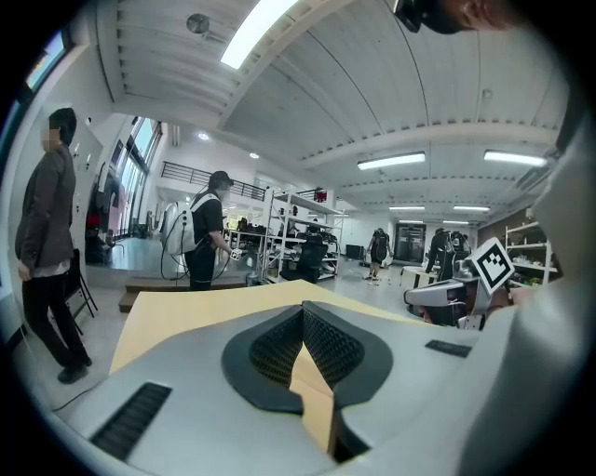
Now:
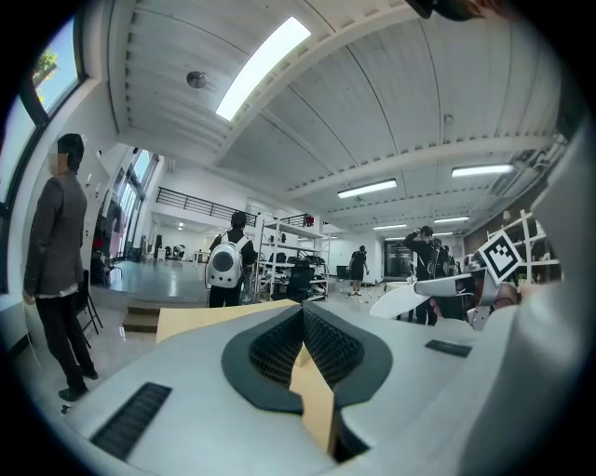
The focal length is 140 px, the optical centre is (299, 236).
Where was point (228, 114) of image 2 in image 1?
[233, 62]
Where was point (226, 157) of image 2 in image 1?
[233, 118]
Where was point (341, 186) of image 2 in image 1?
[362, 156]
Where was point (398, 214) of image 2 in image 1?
[416, 195]
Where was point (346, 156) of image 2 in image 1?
[372, 121]
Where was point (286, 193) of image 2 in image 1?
[298, 163]
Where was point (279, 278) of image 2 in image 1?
[289, 254]
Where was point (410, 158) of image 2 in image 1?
[441, 131]
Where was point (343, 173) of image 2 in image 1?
[366, 141]
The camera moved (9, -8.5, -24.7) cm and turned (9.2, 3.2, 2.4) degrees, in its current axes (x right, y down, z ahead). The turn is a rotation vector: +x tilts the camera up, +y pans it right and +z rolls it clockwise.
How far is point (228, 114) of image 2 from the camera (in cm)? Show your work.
In image 1: (233, 62)
Lens distortion: too large to triangulate
Estimated depth ≈ 109.7 cm
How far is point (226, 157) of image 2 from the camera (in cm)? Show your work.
In image 1: (233, 118)
Lens distortion: too large to triangulate
Estimated depth ≈ 226.5 cm
